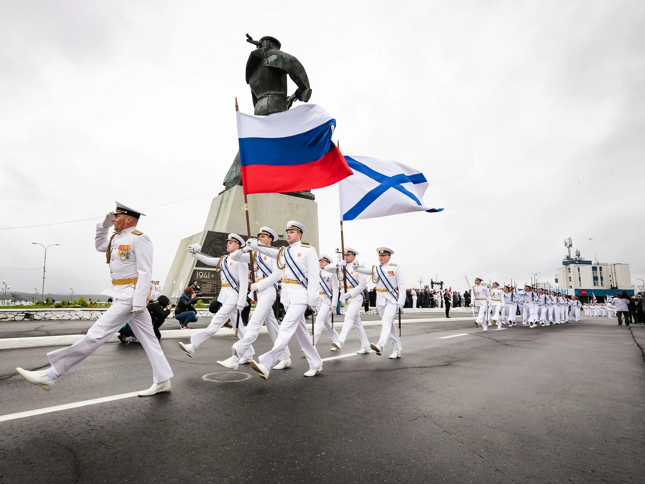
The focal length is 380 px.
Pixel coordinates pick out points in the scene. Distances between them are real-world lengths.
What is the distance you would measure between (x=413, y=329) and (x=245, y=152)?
9657 millimetres

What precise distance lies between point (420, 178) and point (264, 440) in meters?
7.28

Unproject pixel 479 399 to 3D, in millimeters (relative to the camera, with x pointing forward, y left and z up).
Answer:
(4027, -1641, -1647)

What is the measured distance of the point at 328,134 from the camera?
21.5 ft

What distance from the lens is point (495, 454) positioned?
260cm

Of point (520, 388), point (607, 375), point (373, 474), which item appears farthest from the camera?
point (607, 375)

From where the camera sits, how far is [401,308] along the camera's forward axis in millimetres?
7082

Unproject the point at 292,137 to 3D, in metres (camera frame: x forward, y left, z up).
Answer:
(6.51, 0.51, 1.80)

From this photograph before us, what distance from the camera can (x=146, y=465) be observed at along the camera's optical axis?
226 cm

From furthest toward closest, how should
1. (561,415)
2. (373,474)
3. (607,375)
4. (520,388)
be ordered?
(607,375) > (520,388) > (561,415) > (373,474)

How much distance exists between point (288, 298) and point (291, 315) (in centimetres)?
34

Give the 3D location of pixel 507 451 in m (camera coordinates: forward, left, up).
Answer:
(2.67, -1.28, -1.45)

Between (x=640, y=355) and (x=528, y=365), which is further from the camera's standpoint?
(x=640, y=355)

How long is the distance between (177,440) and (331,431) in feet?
3.70

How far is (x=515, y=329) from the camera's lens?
1556 centimetres

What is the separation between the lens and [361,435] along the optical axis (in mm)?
2871

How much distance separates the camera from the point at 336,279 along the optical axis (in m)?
8.49

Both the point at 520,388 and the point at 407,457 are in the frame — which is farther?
the point at 520,388

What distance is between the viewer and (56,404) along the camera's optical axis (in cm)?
338

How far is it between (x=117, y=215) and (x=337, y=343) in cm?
482

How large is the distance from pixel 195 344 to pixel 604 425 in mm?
4957

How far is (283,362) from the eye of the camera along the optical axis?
5553 mm

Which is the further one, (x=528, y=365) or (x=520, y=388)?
(x=528, y=365)
